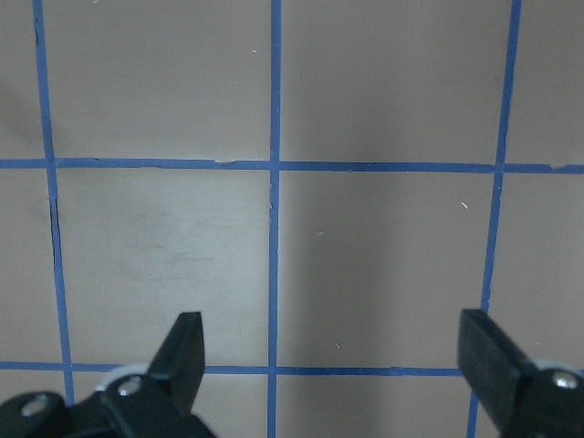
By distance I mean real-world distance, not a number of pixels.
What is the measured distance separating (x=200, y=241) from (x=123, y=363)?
0.174 metres

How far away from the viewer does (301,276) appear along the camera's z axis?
0.473 metres

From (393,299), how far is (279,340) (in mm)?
137

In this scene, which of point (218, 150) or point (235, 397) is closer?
point (218, 150)

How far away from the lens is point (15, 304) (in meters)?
0.478

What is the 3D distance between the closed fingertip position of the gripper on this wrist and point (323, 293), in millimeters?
321

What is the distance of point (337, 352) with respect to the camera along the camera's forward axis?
1.607ft

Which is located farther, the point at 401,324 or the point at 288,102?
the point at 401,324

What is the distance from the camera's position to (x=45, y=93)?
436mm

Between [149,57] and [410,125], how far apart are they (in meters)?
0.274

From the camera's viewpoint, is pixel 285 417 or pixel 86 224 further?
pixel 285 417

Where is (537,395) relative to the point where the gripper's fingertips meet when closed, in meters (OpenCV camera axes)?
(0.042, 0.001, -0.064)

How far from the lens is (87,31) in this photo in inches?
16.71

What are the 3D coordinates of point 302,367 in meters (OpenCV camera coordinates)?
(0.004, 0.173, 0.493)

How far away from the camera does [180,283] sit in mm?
474

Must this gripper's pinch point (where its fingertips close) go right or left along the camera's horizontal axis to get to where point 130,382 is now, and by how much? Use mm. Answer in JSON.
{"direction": "left", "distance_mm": 51}

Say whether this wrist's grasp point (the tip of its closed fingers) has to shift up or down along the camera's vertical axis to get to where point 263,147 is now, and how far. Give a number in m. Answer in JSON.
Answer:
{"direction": "up", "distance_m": 0.112}

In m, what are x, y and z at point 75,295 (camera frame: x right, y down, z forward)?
(-0.250, 0.087, 0.476)

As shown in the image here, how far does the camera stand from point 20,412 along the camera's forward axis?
0.089 m

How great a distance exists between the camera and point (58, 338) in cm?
48.6

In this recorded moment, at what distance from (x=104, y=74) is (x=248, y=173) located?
176 millimetres

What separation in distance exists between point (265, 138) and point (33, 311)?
0.328m

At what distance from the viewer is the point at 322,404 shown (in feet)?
1.648

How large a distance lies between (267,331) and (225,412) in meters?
0.115

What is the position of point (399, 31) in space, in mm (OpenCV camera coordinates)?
(99, -185, 425)
